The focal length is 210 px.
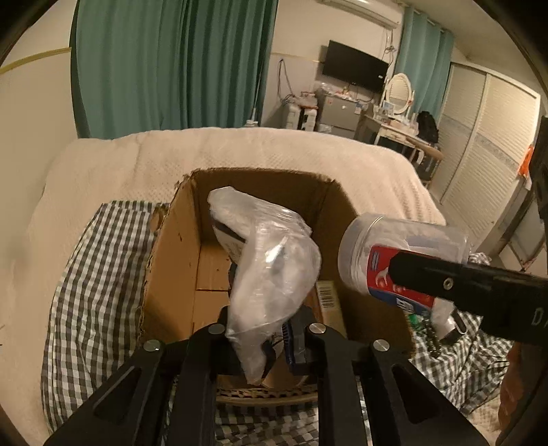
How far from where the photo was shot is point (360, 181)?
0.504 m

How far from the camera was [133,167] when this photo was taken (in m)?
0.432

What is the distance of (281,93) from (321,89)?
41.6 centimetres

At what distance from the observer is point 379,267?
10.5 centimetres

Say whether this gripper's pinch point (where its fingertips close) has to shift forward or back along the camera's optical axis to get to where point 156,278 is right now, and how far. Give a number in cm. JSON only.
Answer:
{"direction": "forward", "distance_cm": 3.5}

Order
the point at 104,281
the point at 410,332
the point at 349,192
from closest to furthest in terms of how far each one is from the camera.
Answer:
the point at 410,332 → the point at 104,281 → the point at 349,192

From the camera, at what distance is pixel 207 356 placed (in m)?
0.062

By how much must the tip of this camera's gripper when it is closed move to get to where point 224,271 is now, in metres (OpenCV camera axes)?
(-0.066, 0.025, 0.196)

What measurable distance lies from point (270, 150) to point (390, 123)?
6.539ft

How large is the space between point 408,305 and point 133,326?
311 millimetres

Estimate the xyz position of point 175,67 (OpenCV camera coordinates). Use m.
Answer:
(-0.878, -1.627, 1.429)

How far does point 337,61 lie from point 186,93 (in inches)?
62.47

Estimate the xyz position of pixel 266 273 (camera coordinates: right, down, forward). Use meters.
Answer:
(0.000, 0.013, 0.072)

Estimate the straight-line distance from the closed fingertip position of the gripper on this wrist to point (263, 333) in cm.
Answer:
6.0

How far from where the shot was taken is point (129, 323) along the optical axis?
0.232m

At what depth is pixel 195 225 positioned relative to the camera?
0.309m

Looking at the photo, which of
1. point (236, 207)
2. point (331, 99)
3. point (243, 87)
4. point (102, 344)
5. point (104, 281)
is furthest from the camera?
point (243, 87)

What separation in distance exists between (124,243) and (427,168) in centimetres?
267.9

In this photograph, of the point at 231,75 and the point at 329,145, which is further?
the point at 231,75

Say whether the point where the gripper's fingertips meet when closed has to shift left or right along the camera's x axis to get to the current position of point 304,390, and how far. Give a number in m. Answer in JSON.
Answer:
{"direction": "right", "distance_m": 0.026}

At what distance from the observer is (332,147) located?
0.561m

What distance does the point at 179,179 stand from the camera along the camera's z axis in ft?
1.379

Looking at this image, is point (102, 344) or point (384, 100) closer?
point (102, 344)

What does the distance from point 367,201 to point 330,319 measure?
1.197 ft

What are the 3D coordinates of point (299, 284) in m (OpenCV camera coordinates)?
(0.012, 0.018, 0.075)

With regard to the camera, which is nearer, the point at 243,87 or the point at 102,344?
the point at 102,344

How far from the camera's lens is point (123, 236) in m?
0.315
